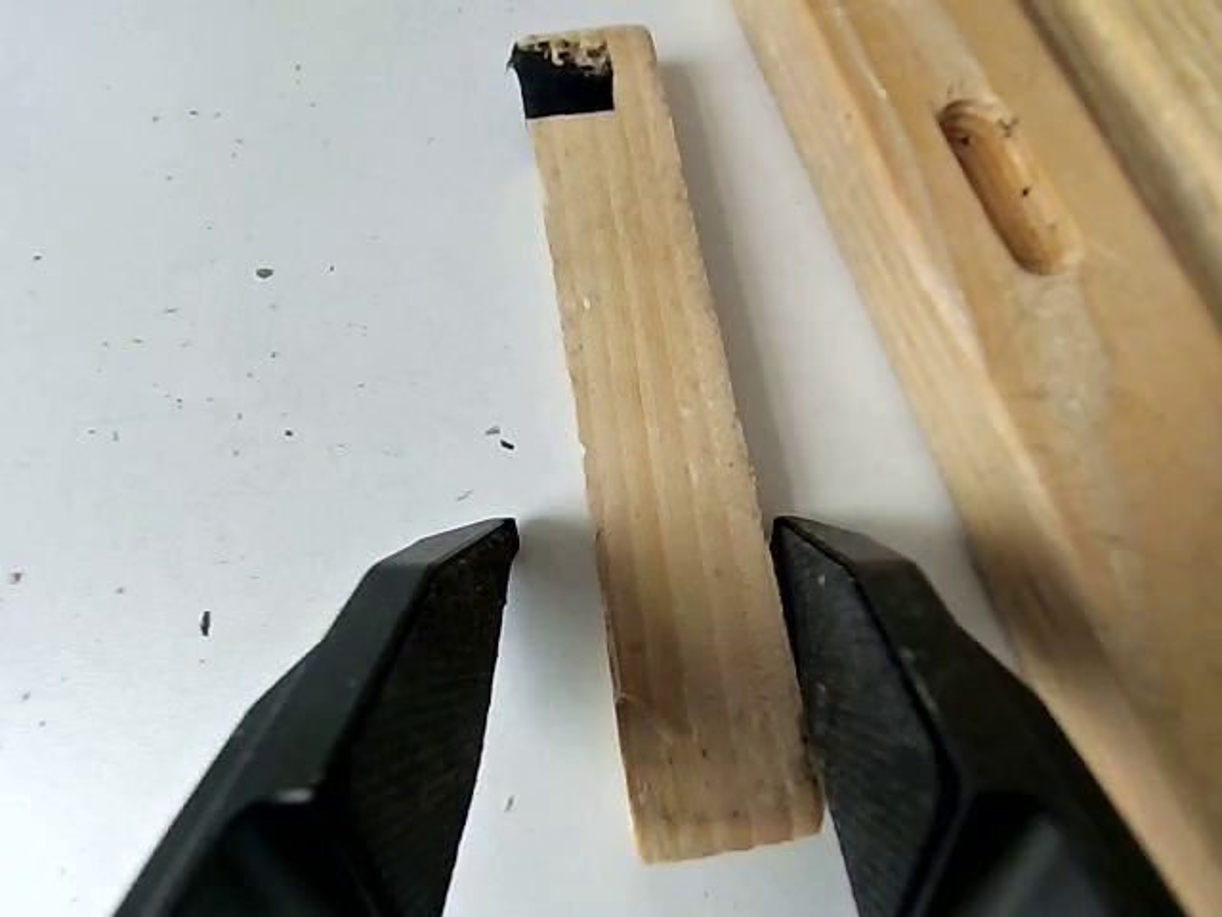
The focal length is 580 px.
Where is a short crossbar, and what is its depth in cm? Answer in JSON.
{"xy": [659, 440], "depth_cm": 9.6}
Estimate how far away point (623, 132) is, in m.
0.113
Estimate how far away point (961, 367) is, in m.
0.092
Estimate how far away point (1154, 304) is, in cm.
8.9
